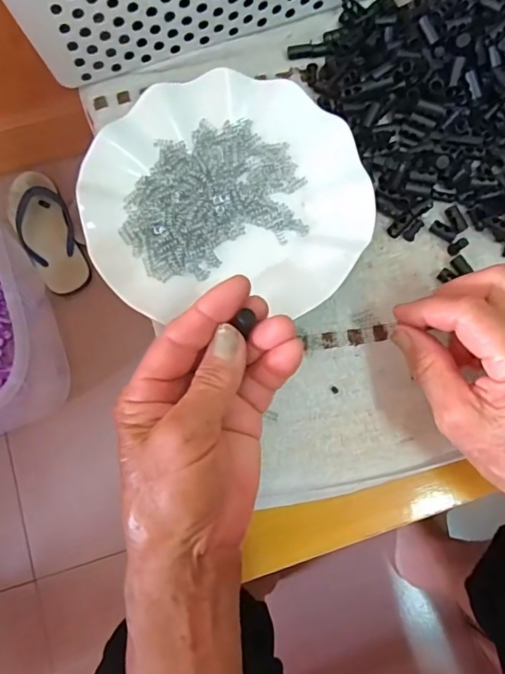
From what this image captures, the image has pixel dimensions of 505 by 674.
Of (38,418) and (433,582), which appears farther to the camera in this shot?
(38,418)

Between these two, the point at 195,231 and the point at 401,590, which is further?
the point at 401,590

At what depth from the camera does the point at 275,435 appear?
30.9 cm

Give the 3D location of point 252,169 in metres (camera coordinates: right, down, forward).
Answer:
(0.000, -0.116, 0.345)

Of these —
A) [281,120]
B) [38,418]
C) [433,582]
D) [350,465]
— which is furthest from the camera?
[38,418]

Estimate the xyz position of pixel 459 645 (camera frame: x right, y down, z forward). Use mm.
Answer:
(288, 429, 690)

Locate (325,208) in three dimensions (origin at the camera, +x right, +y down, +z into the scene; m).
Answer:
(0.050, -0.087, 0.336)

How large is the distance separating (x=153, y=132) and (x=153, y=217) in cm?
6.6

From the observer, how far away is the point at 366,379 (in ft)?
1.044

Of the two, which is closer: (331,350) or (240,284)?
(240,284)

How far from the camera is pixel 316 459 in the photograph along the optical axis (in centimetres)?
30.8

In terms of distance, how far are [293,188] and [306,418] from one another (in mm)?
157

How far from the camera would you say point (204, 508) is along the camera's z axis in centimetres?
22.4

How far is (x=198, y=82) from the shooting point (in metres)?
0.347

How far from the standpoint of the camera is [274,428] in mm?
310

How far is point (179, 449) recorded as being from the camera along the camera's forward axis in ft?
0.716

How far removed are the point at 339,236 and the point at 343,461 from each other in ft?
0.474

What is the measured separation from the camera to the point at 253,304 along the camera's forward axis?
0.254 m

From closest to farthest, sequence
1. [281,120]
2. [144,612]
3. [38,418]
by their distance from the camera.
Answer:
[144,612]
[281,120]
[38,418]

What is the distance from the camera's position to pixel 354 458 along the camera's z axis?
30.7cm

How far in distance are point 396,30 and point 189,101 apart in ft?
0.494

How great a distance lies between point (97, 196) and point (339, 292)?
0.173m

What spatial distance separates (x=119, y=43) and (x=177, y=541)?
0.320 m
